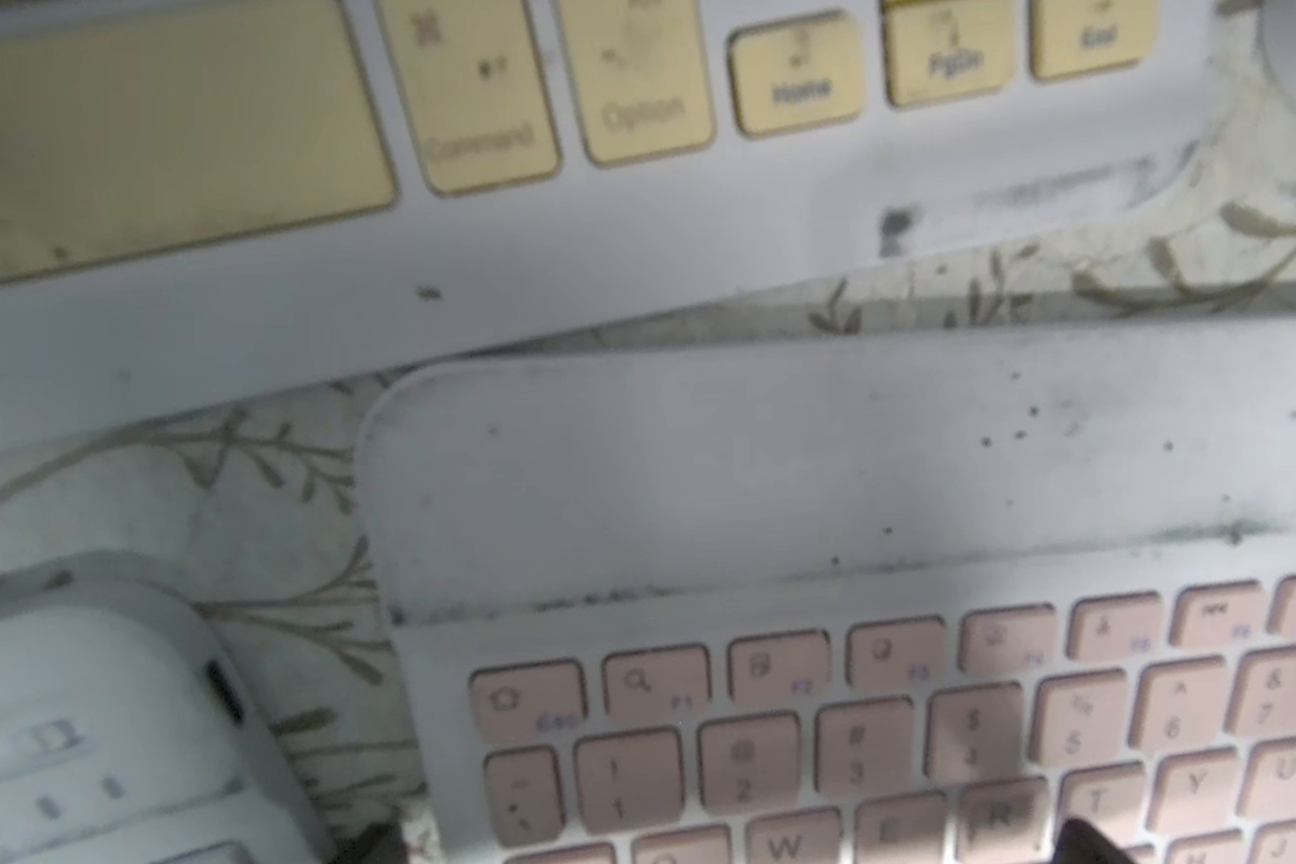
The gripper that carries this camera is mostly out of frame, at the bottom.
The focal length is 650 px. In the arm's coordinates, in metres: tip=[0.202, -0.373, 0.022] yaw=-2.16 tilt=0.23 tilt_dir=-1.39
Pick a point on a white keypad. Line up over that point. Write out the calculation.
White keypad: pixel (0, 811)
Where the gripper would land: (720, 834)
Offset right in the picture ≈ -0.095 m
Offset up in the picture ≈ 0.014 m
Picture right, in the arm's axes = (cos(yaw), sin(yaw)) = (cos(-2.16), sin(-2.16)) = (-0.556, -0.831)
Picture up, in the arm's axes = (-sin(yaw), cos(yaw)) = (0.831, -0.556)
Move = offset right × picture right + offset up × picture up = -0.095 × (-0.556, -0.831) + 0.014 × (0.831, -0.556) = (0.064, 0.071) m
Target = tip + move = (0.202, -0.373) + (0.064, 0.071) = (0.266, -0.302) m
Distance to move = √(0.064² + 0.071²) = 0.096 m
Lined up already (within 0.02 m)? 0.096 ≥ 0.02, so no
